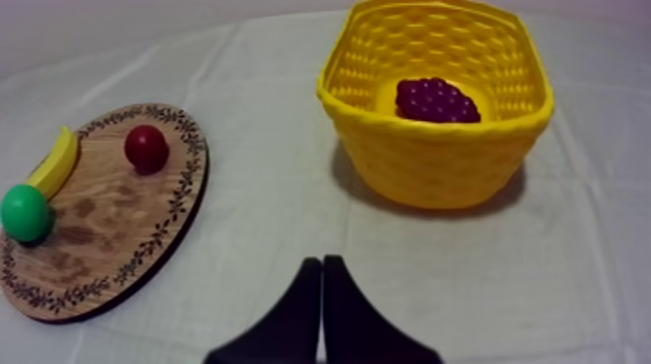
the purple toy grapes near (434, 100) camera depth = 336 millimeters
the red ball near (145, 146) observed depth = 355 millimeters
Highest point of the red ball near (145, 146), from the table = 45 millimeters
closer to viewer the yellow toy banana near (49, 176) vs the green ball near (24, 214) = the green ball
